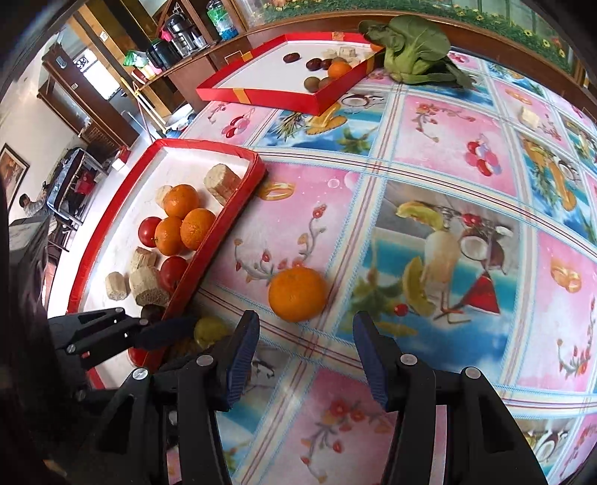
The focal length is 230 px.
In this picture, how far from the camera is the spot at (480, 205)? About 14.1 centimetres
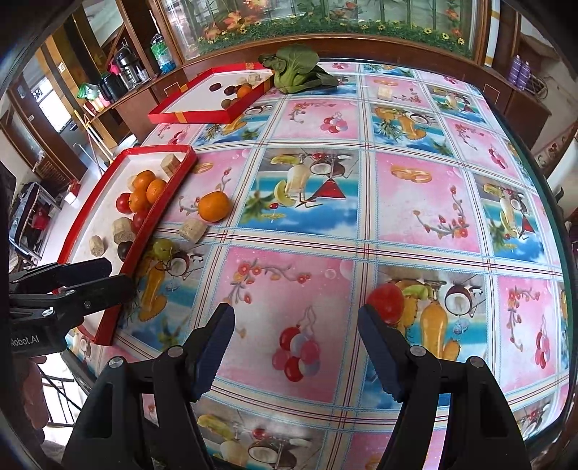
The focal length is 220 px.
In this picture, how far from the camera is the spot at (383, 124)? About 28.0 centimetres
